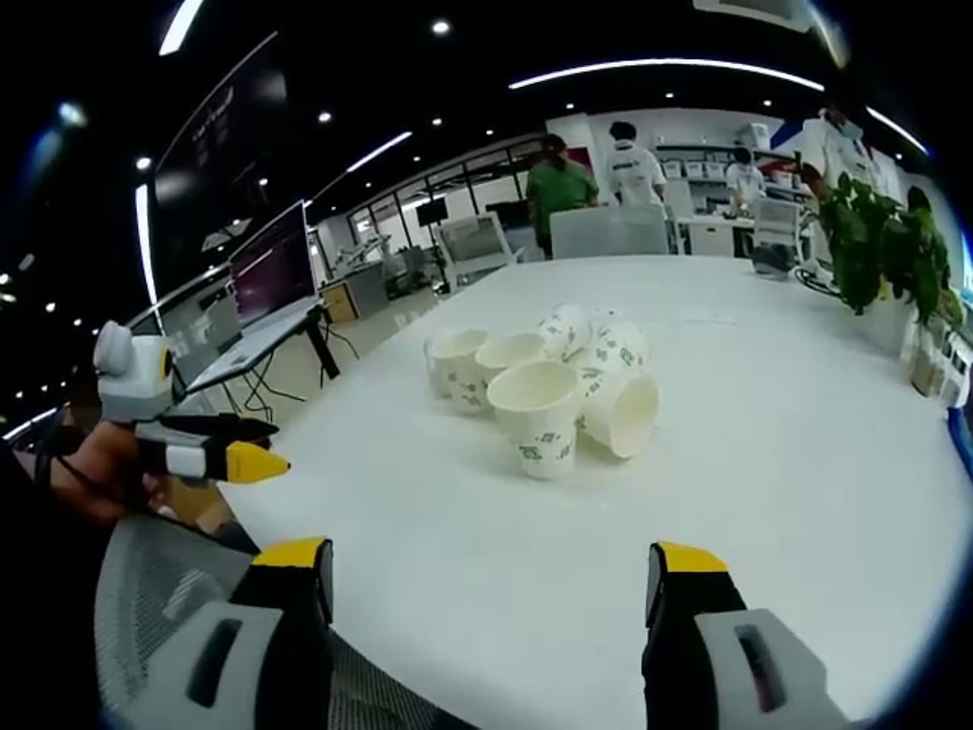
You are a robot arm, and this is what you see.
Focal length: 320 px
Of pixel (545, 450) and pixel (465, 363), pixel (545, 450) is lower.
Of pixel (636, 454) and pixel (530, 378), pixel (636, 454) is lower.
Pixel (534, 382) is 7.1 centimeters above the work surface.
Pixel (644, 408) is 3.5 centimeters above the work surface.
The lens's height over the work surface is 21.0 centimeters.
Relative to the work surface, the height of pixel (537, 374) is 7.6 centimeters.
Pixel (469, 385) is 4.3 centimeters above the work surface.
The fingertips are 9.8 centimeters off the work surface.
